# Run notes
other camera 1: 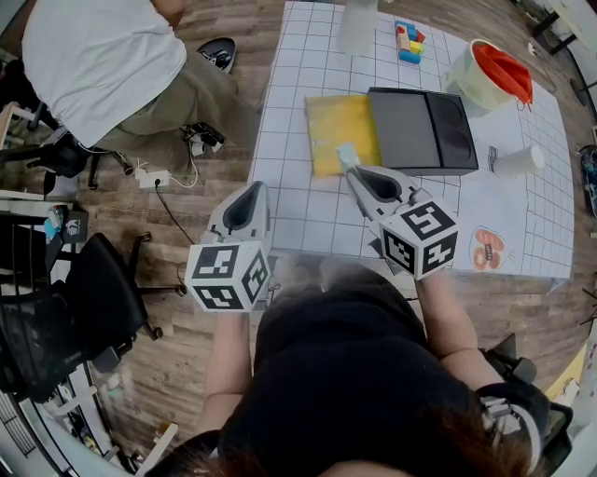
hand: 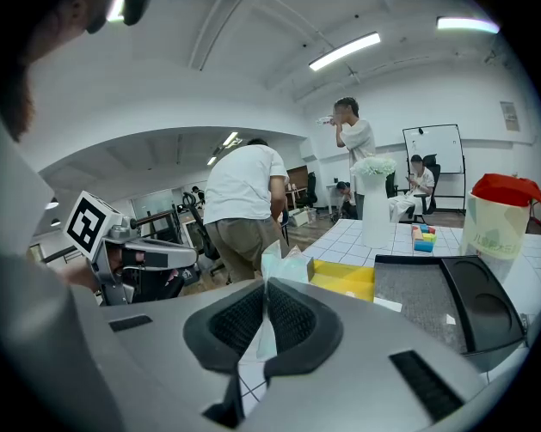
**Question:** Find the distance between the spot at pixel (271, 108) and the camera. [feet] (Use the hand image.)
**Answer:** 7.8 feet

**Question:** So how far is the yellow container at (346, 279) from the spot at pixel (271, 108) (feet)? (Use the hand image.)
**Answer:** 10.8 feet

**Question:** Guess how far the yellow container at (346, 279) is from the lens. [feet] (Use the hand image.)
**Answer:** 0.9 feet

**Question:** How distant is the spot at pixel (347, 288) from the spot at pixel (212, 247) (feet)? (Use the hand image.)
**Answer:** 4.5 feet

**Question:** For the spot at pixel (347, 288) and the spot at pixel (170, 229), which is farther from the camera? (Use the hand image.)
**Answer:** The spot at pixel (170, 229)

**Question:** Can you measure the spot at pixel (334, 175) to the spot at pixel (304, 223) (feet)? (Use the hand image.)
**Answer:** 5.3 feet

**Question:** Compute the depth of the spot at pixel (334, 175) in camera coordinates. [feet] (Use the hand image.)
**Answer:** 10.6 feet

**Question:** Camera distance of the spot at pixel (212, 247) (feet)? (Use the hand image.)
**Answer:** 4.4 feet

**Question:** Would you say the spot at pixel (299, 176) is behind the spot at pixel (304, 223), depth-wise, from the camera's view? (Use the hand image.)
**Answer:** Yes

